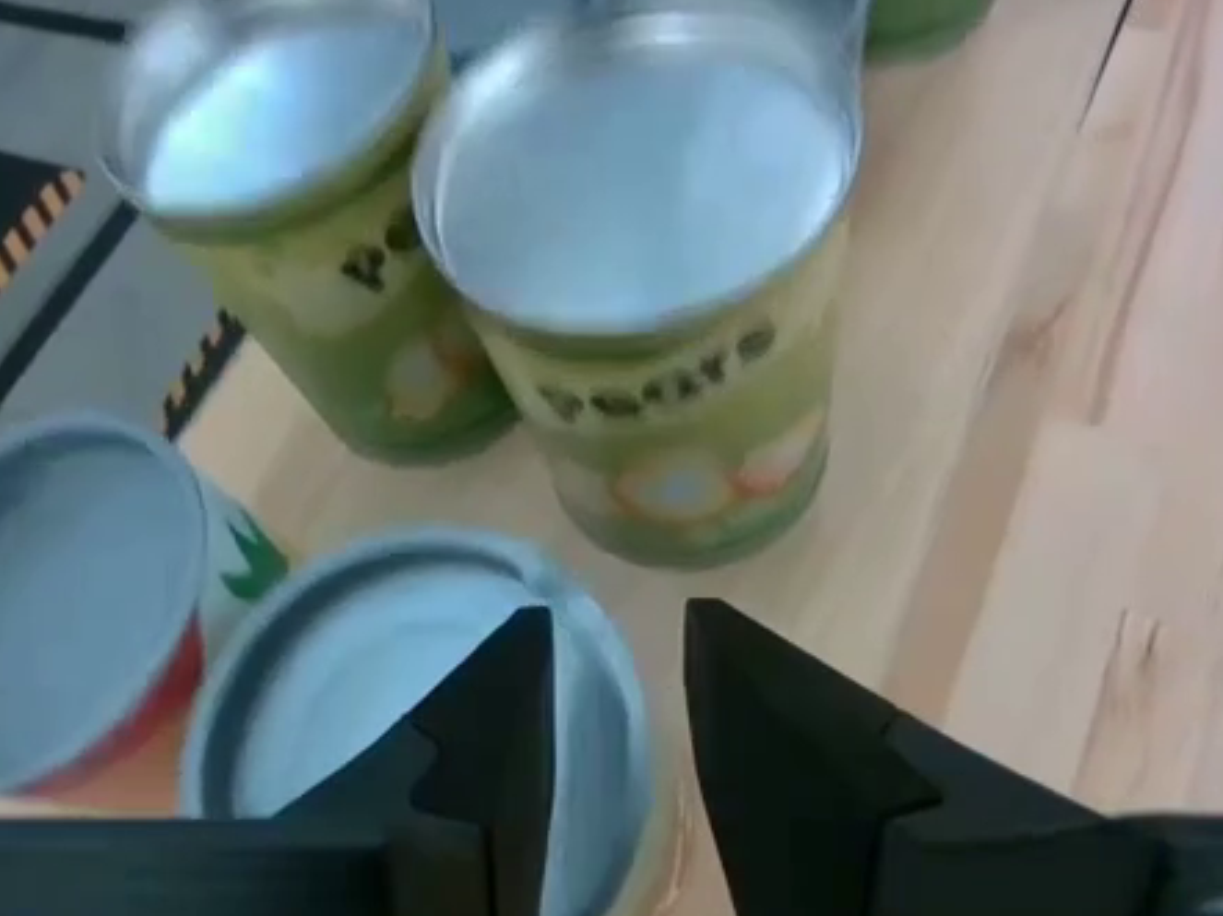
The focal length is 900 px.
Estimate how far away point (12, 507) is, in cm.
15.9
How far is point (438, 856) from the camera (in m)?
0.04
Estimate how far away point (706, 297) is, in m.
0.12
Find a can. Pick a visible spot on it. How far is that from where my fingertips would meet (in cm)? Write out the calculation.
Where the fingertips would meet: at (615, 643), depth ≈ 11.0 cm
Can: at (643, 244), depth ≈ 12.4 cm
Forward = object depth - fingertip depth = 12.4 - 11.0 = 1.4 cm
Right of the fingertips ≈ 0.5 cm
Down from the fingertips ≈ -5.2 cm
Distance = sqrt(forward^2 + right^2 + down^2) = sqrt(1.4^2 + 0.5^2 + (-5.2)^2) = 5.4 cm
